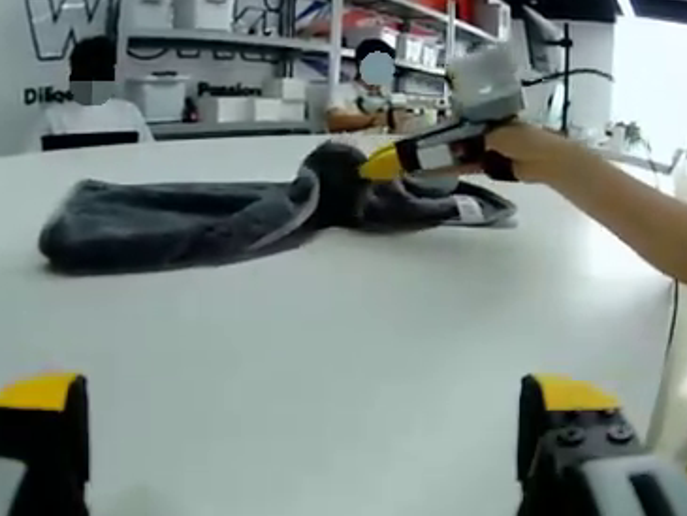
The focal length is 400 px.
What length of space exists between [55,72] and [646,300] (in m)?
2.76

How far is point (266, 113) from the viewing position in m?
2.48

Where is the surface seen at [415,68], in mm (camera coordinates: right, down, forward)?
(727, -1828, 3540)

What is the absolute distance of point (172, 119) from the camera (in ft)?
6.72

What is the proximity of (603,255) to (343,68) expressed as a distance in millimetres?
3084

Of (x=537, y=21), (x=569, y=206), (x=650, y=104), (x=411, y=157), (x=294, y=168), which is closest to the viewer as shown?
(x=411, y=157)

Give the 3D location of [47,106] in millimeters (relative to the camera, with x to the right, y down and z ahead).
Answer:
(-1807, -860, 1798)

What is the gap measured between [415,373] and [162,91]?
2.26 m

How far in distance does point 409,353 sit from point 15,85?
262.0cm

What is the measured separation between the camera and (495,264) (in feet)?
1.24

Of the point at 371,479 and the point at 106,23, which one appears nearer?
the point at 371,479

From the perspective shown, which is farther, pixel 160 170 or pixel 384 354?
pixel 160 170

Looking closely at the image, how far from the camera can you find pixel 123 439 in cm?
14.6

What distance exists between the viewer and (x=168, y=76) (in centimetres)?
193.2

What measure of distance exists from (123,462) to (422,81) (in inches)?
172.42

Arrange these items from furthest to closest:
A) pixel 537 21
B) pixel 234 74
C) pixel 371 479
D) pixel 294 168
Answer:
pixel 234 74 → pixel 537 21 → pixel 294 168 → pixel 371 479

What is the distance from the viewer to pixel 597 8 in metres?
4.38

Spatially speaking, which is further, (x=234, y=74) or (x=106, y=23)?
(x=234, y=74)

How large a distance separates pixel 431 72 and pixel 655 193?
3.95 metres

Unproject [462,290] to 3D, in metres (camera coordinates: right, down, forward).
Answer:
(0.099, 0.029, 0.322)

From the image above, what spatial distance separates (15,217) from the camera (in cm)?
36.7

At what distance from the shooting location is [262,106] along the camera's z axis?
2454mm

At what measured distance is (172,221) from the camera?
1.153 ft
